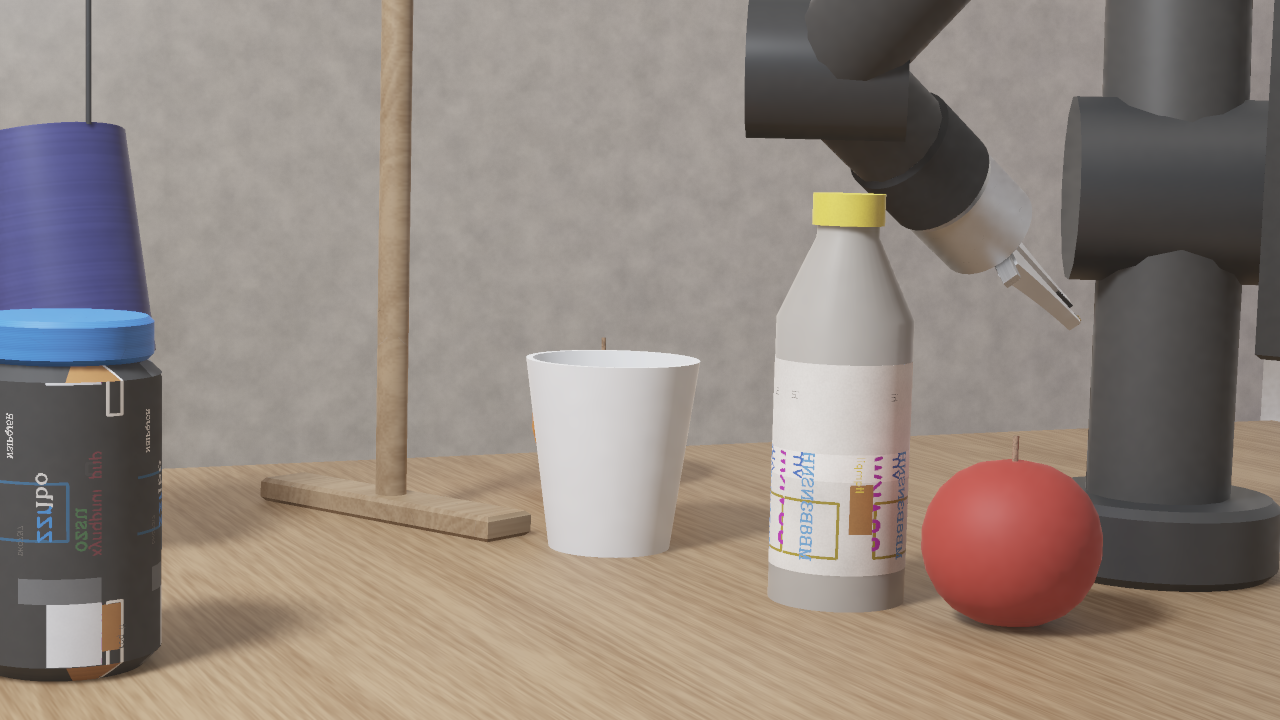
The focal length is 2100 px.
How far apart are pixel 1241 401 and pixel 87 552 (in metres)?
4.136

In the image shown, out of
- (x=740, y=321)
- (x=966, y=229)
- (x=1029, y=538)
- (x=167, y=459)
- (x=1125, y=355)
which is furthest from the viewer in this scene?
(x=740, y=321)

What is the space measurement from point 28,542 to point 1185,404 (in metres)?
0.498

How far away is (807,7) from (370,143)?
115.55 inches

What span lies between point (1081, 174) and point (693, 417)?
3.353m

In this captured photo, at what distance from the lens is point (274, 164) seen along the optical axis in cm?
399.2

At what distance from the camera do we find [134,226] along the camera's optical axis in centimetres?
90.3

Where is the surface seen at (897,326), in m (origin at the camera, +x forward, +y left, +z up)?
(0.851, -0.104, 0.014)

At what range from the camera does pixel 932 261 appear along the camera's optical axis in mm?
4351

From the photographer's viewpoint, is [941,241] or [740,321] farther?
[740,321]

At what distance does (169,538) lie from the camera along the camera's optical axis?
976 mm

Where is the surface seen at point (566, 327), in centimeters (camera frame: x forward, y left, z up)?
(417.0, 14.6, 6.5)

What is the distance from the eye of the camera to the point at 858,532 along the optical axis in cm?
85.3

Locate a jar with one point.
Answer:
(79,493)

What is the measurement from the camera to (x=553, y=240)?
4.144m

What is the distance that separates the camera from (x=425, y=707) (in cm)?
69.7

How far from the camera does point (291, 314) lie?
4.030 metres

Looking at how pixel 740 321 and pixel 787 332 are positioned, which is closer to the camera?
pixel 787 332
